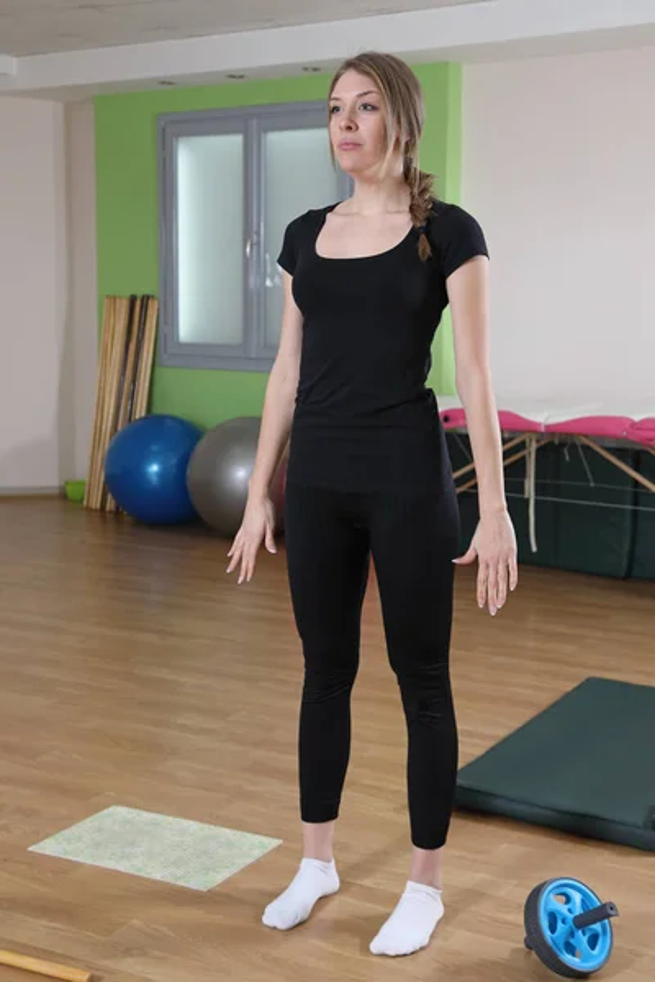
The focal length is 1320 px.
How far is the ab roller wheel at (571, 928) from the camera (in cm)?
215.8
